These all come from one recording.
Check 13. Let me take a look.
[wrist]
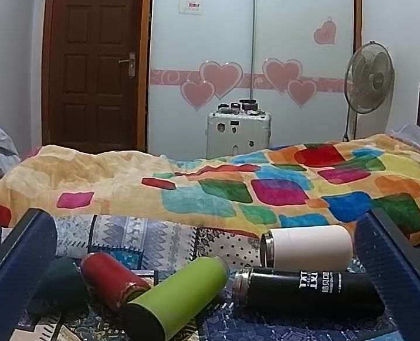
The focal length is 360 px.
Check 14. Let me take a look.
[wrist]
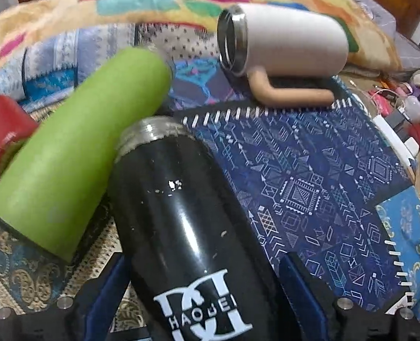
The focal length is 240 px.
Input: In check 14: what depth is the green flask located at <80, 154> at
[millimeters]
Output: 116 mm or so.
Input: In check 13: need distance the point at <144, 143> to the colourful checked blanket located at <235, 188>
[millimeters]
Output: Somewhere around 1495 mm.
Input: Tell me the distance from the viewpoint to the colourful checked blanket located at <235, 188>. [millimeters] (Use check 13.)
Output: Approximately 1036 mm.
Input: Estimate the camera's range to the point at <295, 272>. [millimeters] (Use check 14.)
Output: Roughly 88 mm.
